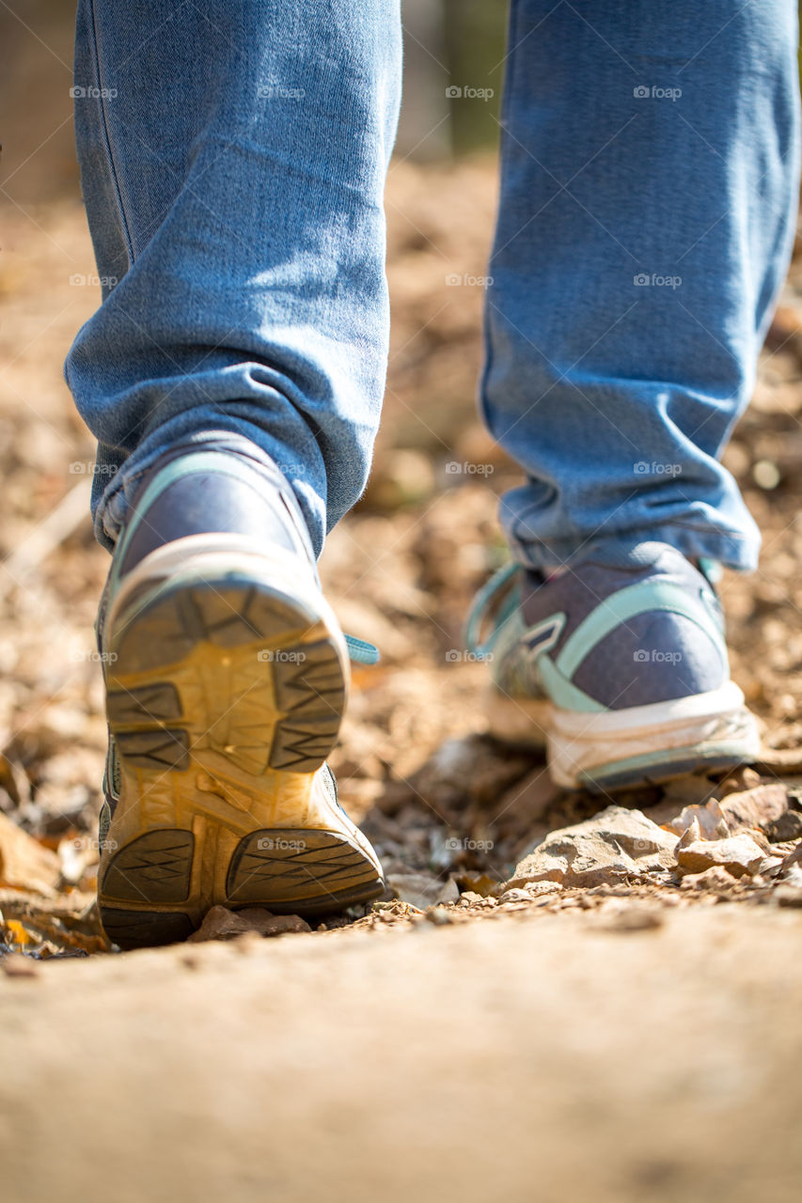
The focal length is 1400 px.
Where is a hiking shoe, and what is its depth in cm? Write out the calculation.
Position in the image: (221, 709)
Edges: (213, 452), (231, 907)
Size in the image = √((231 − 213)² + (907 − 452)²) = 455 px
Physical size ≈ 14.3 cm
Depth = focal length × physical size / size in the image = 1400 × 14.3 / 455 = 44.0 cm
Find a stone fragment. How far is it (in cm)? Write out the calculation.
Position in the image: (600, 851)
Edges: (515, 868), (676, 837)
Size in the image = √((676 − 515)² + (868 − 837)²) = 164 px
Physical size ≈ 6.2 cm
Depth = focal length × physical size / size in the image = 1400 × 6.2 / 164 = 52.9 cm
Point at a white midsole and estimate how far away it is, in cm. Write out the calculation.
Position in the image: (626, 729)
Edges: (494, 734), (754, 725)
Size in the image = √((754 − 494)² + (734 − 725)²) = 260 px
Physical size ≈ 10.9 cm
Depth = focal length × physical size / size in the image = 1400 × 10.9 / 260 = 58.7 cm
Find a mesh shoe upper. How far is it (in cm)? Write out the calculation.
Position in the image: (610, 634)
Edges: (485, 648), (721, 622)
Size in the image = √((721 − 485)² + (648 − 622)²) = 237 px
Physical size ≈ 10.1 cm
Depth = focal length × physical size / size in the image = 1400 × 10.1 / 237 = 59.7 cm
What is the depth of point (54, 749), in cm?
76.1
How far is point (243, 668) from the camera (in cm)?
43.1
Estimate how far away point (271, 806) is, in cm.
47.8
